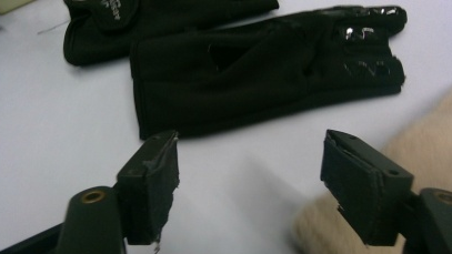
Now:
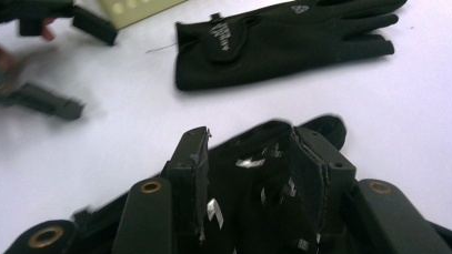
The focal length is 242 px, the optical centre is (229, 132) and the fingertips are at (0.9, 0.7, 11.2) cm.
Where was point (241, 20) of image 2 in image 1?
out of view
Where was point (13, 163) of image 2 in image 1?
out of view
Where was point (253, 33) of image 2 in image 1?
[145, 1]
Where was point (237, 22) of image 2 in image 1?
out of view
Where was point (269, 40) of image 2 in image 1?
[162, 5]
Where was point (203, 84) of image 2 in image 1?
[99, 56]
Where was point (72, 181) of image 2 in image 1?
out of view
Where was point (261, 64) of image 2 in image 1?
[156, 29]
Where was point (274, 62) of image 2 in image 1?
[169, 26]
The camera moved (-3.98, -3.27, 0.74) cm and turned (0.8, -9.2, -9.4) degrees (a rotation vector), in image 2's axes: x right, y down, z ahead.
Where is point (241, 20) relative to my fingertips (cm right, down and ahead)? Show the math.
In image 1: out of view, so can't triangulate
Estimated depth ~ 21.6 cm
Right of the camera = (x - centre x) * depth / focal length = (241 - 229) * 21.6 / 242 = 1.1 cm
Down from the camera = (y - centre y) * depth / focal length = (20 - 132) * 21.6 / 242 = -10.0 cm
From the fingertips = (right, down, depth) - fingertips = (1.1, -10.0, 21.6) - (0.9, 0.7, 11.2) = (0.2, -10.7, 10.4) cm
Between the fingers? no
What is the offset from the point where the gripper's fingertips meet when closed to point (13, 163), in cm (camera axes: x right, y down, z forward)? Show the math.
In image 1: out of view, so can't triangulate
Estimated depth ~ 18.4 cm
Right of the camera ~ -16.6 cm
Down from the camera ~ 2.4 cm
From the fingertips = (right, down, depth) - fingertips = (-16.6, 2.4, 18.4) - (0.9, 0.7, 11.2) = (-17.5, 1.7, 7.2) cm
Between the fingers? no
